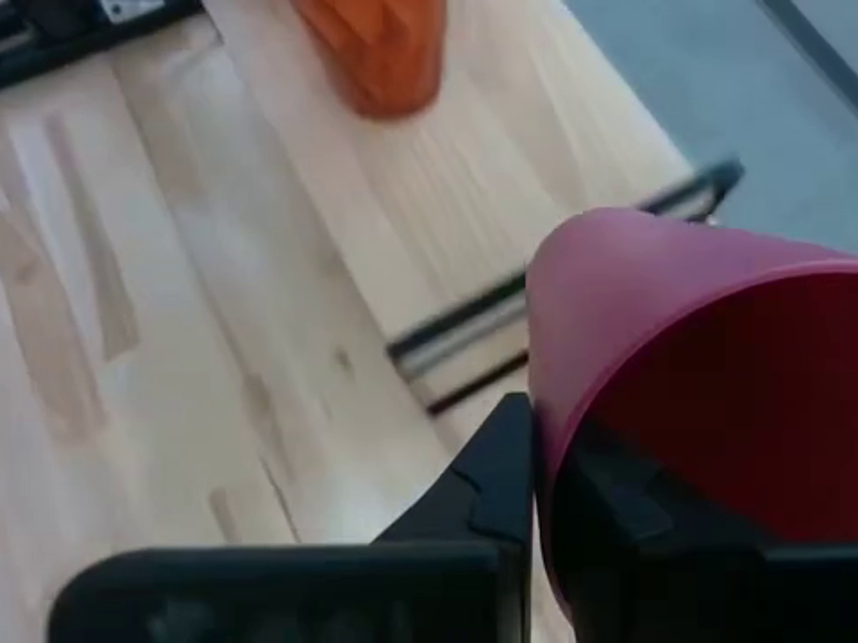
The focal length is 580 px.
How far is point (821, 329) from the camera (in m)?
0.126
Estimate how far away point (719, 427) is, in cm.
14.7
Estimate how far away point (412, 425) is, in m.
0.434
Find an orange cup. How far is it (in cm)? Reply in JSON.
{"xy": [379, 36], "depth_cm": 26.3}
